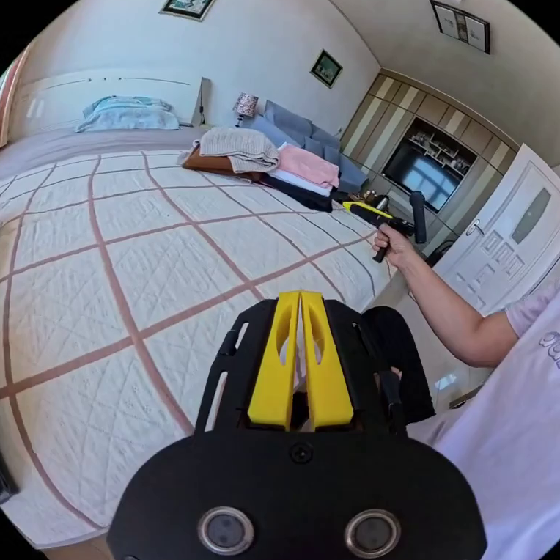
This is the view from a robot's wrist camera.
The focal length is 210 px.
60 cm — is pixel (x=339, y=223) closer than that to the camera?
No
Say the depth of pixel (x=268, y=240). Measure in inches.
19.1 in
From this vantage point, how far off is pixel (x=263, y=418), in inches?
2.3 in
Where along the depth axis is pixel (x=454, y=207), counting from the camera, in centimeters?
275.4 cm
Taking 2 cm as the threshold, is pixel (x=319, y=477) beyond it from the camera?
Yes
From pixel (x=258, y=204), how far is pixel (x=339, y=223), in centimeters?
34.8 cm
